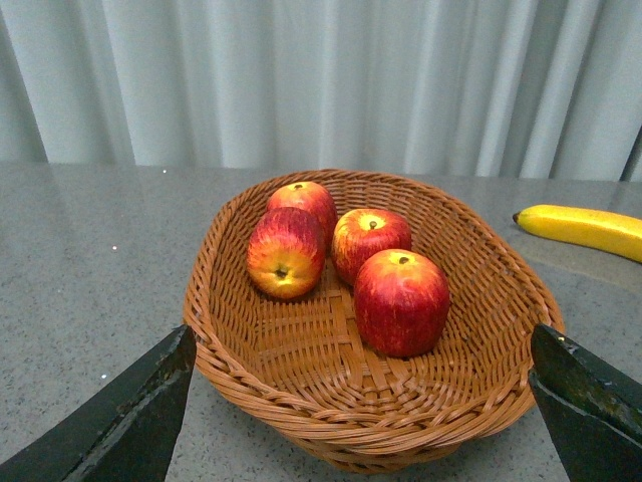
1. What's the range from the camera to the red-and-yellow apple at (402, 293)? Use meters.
Around 0.258 meters
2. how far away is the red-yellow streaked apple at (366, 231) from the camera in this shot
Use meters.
Around 0.330 meters
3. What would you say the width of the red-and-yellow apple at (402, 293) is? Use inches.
Around 2.5 inches
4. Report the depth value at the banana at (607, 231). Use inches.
Around 17.1 inches
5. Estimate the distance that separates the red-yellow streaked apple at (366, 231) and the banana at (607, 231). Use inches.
Around 11.7 inches
